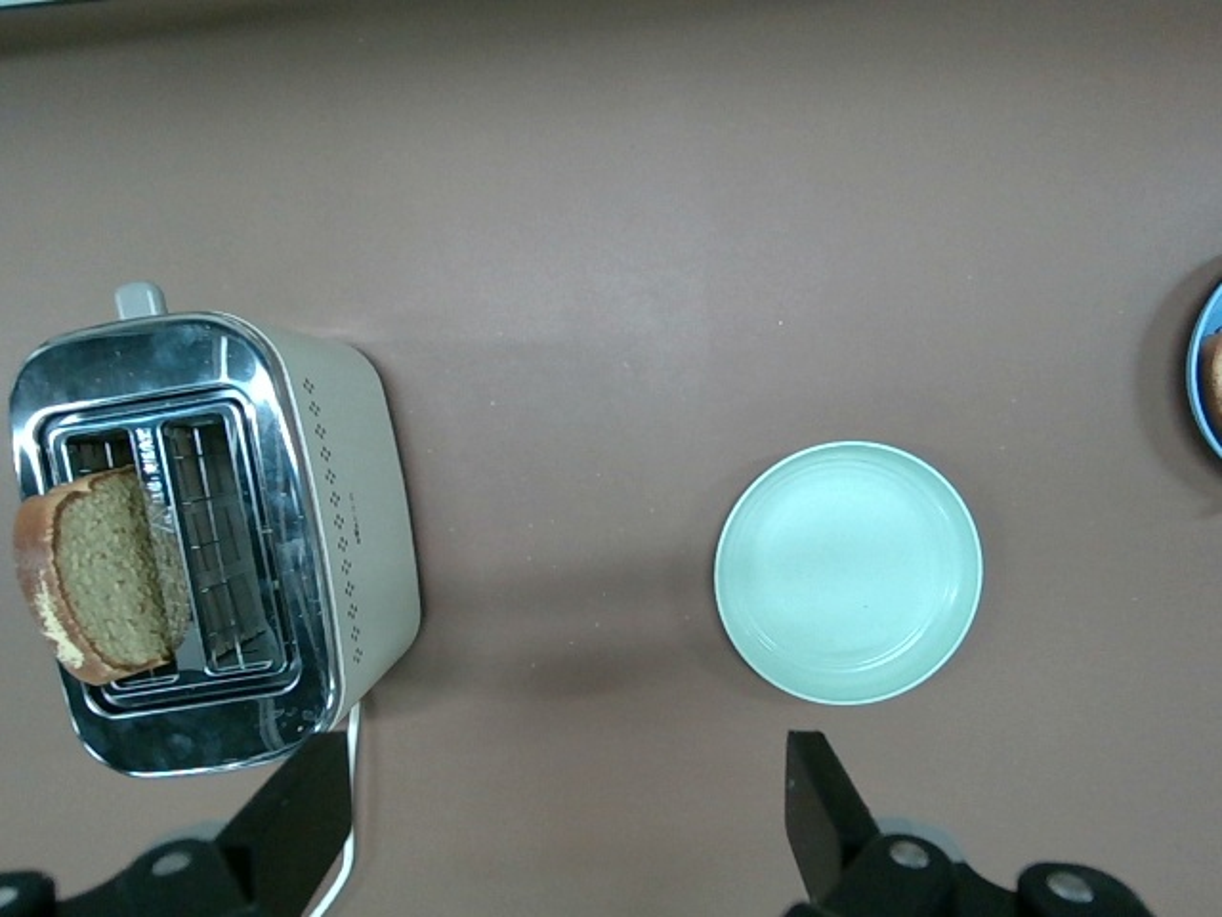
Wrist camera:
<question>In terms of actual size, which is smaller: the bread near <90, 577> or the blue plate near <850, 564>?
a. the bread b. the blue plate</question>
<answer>a.</answer>
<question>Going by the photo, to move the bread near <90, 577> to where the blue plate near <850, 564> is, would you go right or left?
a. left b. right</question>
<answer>b.</answer>
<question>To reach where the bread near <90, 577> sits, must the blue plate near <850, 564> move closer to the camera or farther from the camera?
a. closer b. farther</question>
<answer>a.</answer>
